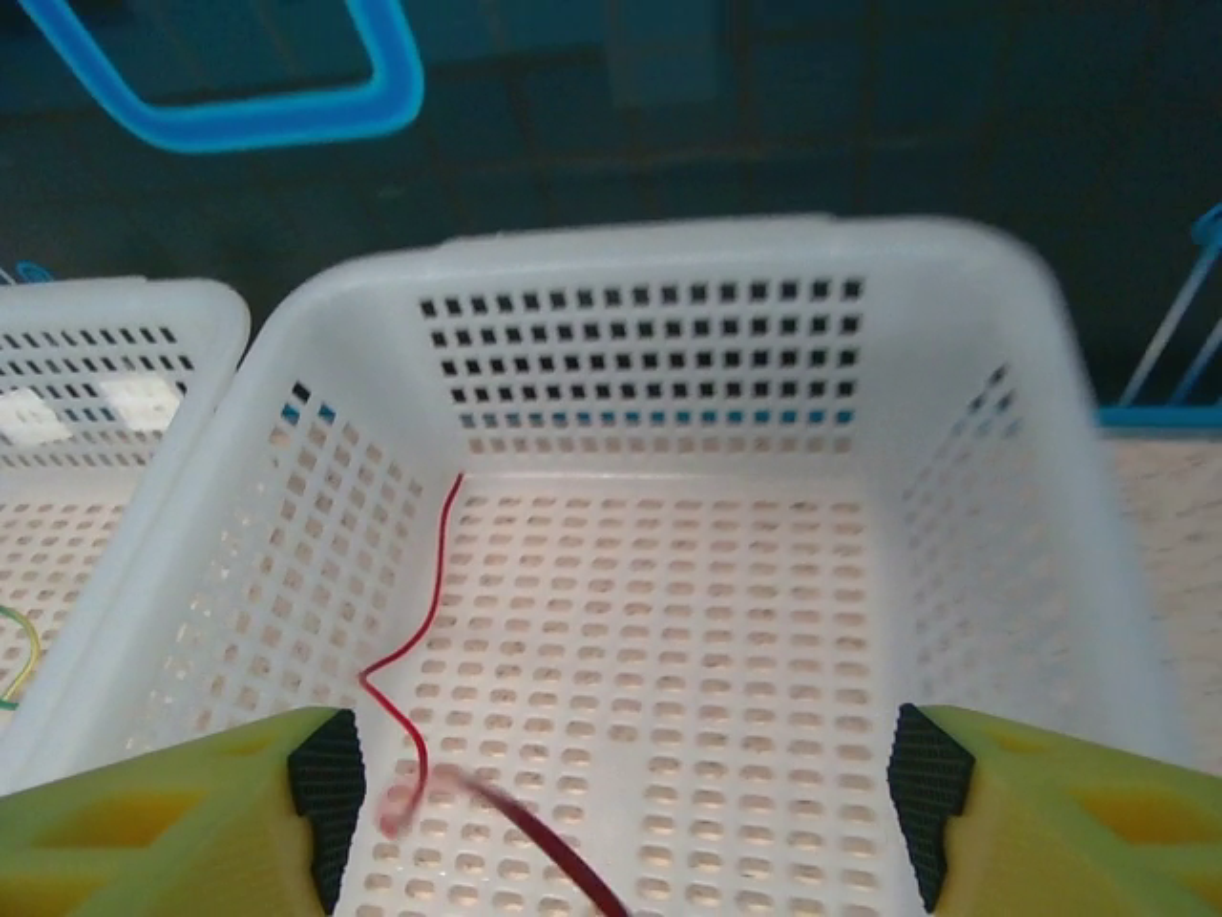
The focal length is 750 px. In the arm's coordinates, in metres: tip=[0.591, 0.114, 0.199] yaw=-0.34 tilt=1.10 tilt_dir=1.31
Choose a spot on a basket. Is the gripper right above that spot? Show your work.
Basket: pixel (787, 491)
Going straight down, the gripper lands at: (718, 902)
Error right in the picture: about 0.041 m
Error up in the picture: about 0.146 m
Picture right, in the arm's axes = (cos(yaw), sin(yaw)) = (cos(-0.34), sin(-0.34)) = (0.943, -0.333)
Picture up, in the arm's axes = (-sin(yaw), cos(yaw)) = (0.333, 0.943)
Move = error right * picture right + error up * picture up = 0.041 * (0.943, -0.333) + 0.146 * (0.333, 0.943) = (0.087, 0.124) m
Goal = tip + move = (0.591, 0.114) + (0.087, 0.124) = (0.678, 0.238) m
Distance to move = sqrt(0.087^2 + 0.124^2) = 0.151 m
Lined up (within 0.02 m)? 0.151 >= 0.02, so no
